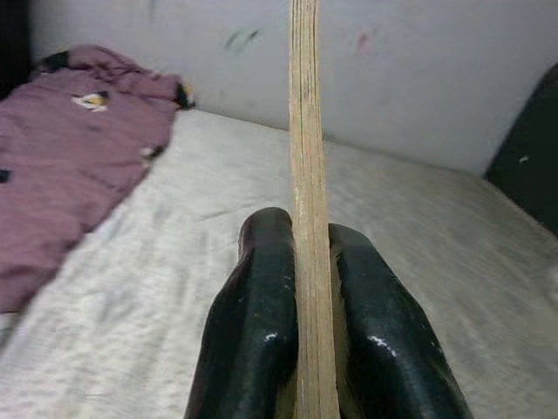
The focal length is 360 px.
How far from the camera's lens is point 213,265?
0.636 meters

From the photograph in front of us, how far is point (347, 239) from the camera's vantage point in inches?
3.20

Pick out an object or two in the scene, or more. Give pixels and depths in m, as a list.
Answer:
- book (307, 201): 0.083 m

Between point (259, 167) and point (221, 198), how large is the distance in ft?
0.776

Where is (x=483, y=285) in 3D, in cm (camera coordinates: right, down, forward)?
(46.3, 17.5, 81.0)

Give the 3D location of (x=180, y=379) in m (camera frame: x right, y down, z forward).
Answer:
(-0.127, 0.215, 0.445)

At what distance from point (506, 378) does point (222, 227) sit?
1.872ft

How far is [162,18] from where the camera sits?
3.963ft

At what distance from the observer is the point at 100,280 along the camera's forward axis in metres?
0.547

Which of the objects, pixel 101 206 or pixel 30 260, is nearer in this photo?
pixel 30 260

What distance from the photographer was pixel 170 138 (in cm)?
104.0

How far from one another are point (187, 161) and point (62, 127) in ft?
1.039

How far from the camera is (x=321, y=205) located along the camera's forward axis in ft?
0.271

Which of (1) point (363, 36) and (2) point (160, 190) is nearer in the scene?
(2) point (160, 190)

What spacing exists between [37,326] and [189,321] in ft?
0.629

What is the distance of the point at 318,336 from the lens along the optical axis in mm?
68

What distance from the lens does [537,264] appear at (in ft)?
3.172

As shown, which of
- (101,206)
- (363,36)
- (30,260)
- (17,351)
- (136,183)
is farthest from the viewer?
(363,36)
